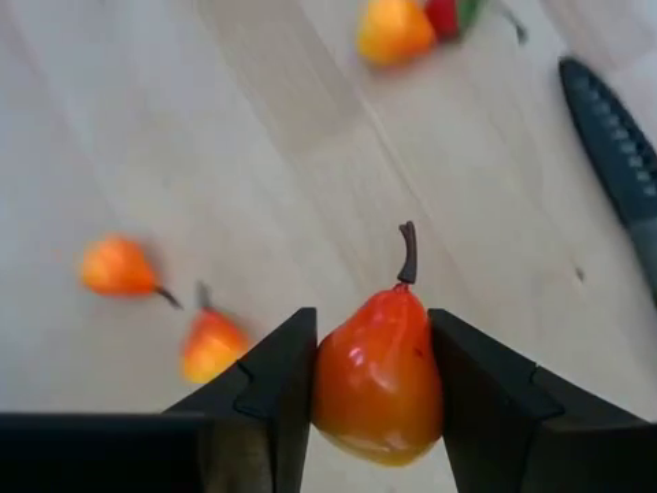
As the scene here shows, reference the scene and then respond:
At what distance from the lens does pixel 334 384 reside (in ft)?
0.289

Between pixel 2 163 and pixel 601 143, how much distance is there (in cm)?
31.3

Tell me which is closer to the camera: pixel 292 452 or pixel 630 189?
pixel 292 452

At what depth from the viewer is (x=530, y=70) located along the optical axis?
20.5cm

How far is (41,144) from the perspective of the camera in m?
0.249

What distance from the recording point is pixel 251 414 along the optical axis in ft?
0.191

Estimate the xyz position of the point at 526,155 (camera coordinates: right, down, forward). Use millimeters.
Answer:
(91, -42, 204)

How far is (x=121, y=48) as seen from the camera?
0.798 ft

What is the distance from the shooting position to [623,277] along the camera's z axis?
0.637 ft

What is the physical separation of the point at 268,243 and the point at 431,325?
0.138 meters

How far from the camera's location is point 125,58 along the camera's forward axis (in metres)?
0.242

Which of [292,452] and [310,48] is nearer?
[292,452]

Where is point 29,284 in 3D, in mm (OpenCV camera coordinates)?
(-168, 21, 246)

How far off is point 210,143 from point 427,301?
137 millimetres

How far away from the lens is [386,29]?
0.633ft

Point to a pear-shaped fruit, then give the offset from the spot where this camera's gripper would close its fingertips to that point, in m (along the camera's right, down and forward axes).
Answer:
(375, 370), offset (-0.001, 0.004, -0.023)

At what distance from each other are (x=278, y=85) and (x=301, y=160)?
41 millimetres

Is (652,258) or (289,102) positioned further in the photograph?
(289,102)
